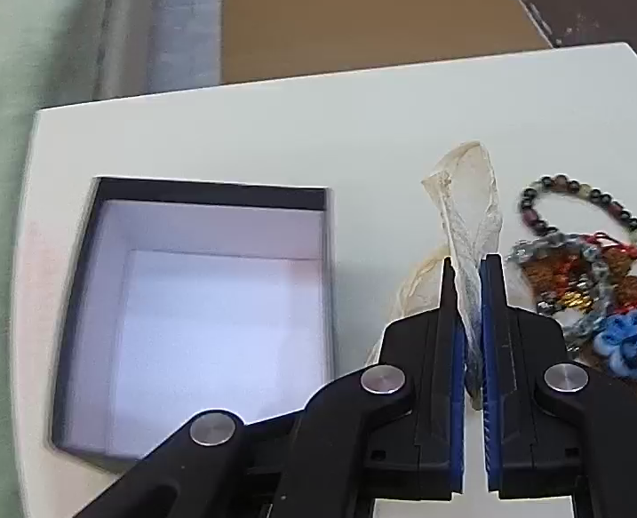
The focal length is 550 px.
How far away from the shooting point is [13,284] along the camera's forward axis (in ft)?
0.87

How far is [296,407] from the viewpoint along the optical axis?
24.0 centimetres

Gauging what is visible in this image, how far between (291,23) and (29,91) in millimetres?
806

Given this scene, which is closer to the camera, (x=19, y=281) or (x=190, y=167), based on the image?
(x=19, y=281)

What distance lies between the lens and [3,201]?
0.30 m

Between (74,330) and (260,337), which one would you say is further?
(260,337)

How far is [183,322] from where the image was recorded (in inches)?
10.19

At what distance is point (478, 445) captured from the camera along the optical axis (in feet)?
0.76

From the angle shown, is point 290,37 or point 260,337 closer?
point 260,337

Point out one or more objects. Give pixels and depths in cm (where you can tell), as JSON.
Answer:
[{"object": "open box", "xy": [200, 322], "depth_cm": 26.0}, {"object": "green sheet", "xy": [49, 11], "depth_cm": 40.0}, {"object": "clear plastic bag", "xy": [466, 202]}]

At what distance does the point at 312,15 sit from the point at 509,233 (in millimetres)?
924

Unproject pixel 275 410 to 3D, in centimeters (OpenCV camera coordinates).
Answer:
(-2.2, 6.8, 23.9)

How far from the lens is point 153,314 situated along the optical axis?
0.853ft

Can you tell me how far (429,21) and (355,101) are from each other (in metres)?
0.85

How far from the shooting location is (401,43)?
101.6 cm

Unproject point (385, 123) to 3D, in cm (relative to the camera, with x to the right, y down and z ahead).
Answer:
(4.0, -8.1, 32.1)

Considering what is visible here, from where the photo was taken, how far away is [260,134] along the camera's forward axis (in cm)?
31.7

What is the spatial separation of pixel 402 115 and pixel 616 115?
0.15 meters
